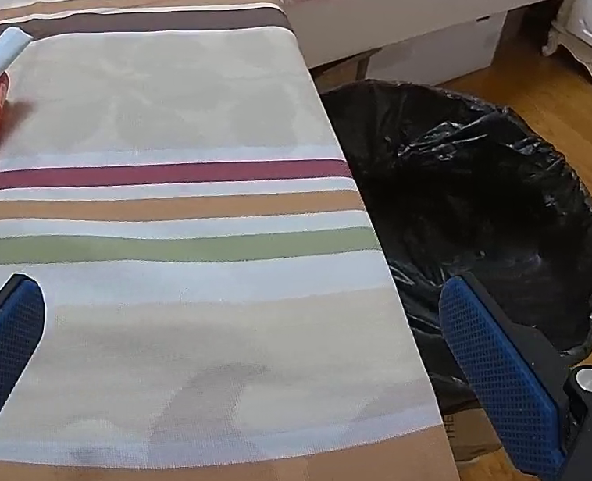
distance camera to the black plastic bag @ <492, 188> (inches): 15.2
distance camera to the point at <492, 335> (inches): 3.7
distance camera to the point at <437, 453> (inches): 5.8
distance camera to the point at <43, 128> (inches): 8.2
distance camera to the point at <254, 304> (inches): 6.7
distance camera to the point at <342, 407> (inches): 6.0
the point at <3, 44> camera depth (inches): 7.5
